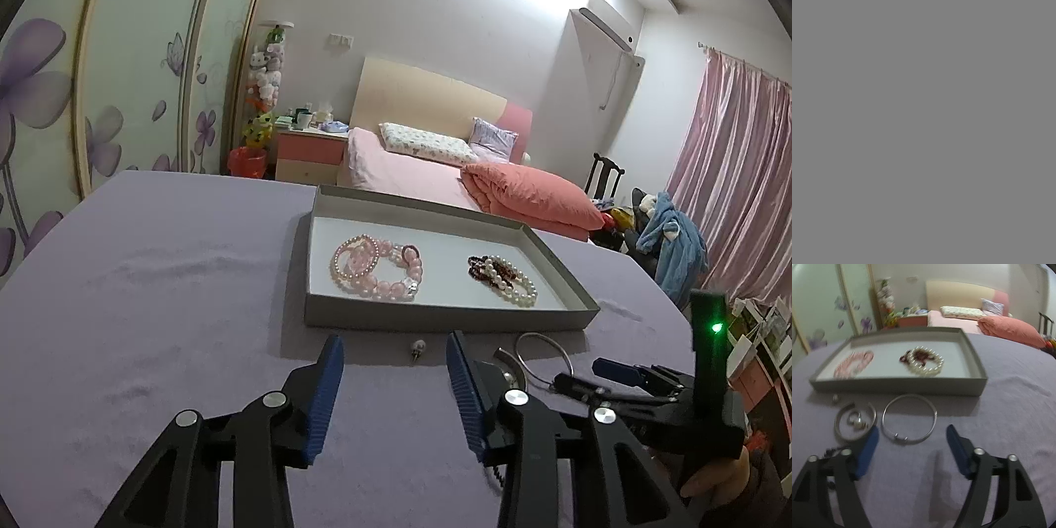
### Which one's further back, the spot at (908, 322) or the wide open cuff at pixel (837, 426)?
The spot at (908, 322) is more distant.

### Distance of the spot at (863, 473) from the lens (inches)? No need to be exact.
Approximately 2 inches.

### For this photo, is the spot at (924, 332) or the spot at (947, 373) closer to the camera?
It's the spot at (947, 373).

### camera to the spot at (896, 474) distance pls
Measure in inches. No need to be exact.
4 inches from the camera.

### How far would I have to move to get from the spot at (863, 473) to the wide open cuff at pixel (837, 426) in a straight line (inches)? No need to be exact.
roughly 5 inches

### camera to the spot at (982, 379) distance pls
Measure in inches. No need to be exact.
The depth is 6 inches.

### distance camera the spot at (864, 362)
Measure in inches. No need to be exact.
It's 9 inches away.

